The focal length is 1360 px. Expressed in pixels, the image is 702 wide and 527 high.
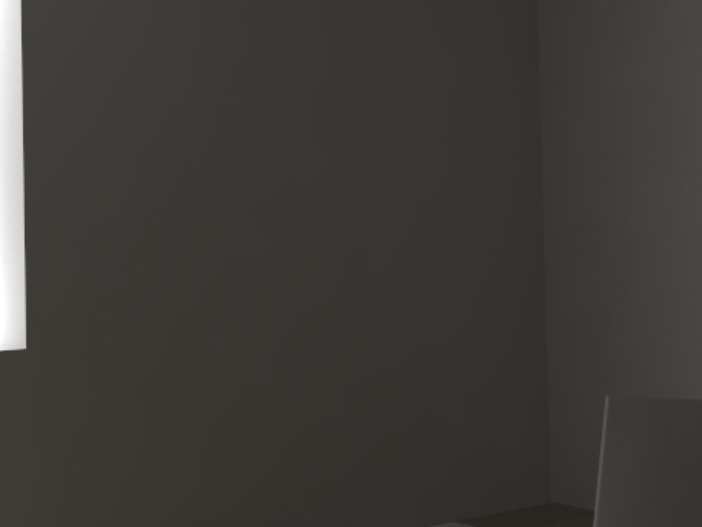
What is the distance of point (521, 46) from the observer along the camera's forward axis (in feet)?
16.1

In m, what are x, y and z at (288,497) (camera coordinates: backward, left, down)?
(-4.33, 0.20, 0.73)

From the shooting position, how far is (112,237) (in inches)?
155

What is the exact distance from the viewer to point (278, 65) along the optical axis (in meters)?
4.29

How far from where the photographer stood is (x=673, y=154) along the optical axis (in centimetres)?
449

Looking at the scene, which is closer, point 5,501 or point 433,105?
point 5,501

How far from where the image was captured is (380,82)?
14.9 ft

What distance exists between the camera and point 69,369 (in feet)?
12.7

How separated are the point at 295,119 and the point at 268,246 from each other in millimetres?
420

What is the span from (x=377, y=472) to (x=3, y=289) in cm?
140

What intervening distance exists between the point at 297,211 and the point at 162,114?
565 millimetres

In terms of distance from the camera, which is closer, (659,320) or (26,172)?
(26,172)

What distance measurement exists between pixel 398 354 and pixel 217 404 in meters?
0.71

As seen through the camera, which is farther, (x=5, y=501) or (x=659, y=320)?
(x=659, y=320)

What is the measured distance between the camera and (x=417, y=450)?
4.64m

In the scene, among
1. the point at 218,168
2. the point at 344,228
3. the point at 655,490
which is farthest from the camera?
the point at 344,228

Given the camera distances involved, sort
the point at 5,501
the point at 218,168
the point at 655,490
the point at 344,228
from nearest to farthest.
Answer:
1. the point at 655,490
2. the point at 5,501
3. the point at 218,168
4. the point at 344,228

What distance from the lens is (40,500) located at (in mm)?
3827

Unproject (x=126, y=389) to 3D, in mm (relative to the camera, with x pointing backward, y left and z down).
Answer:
(-3985, 656, 367)

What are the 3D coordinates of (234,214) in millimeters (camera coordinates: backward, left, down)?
(-4197, 361, -152)

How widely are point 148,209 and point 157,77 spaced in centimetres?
40

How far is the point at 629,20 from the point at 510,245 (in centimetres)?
88

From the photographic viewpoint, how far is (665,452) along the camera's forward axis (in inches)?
83.6
